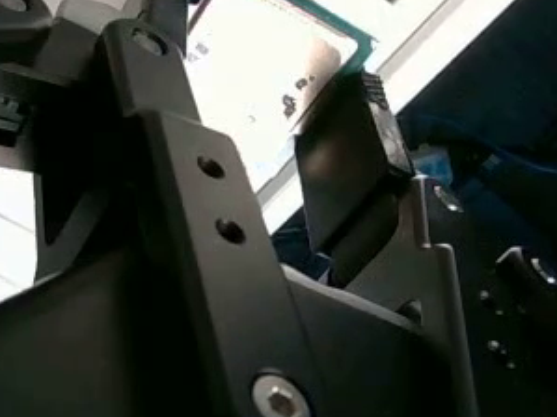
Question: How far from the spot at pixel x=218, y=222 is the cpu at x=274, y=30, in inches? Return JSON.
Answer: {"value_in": 2.8}

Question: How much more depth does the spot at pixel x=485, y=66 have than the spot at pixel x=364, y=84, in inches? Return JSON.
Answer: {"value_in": 43.3}

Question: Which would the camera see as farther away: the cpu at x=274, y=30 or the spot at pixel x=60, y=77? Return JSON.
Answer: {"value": "cpu at x=274, y=30"}

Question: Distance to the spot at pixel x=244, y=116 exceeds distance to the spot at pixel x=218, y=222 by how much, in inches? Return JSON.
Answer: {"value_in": 2.8}

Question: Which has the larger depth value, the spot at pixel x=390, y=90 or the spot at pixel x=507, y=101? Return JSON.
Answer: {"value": "spot at pixel x=507, y=101"}

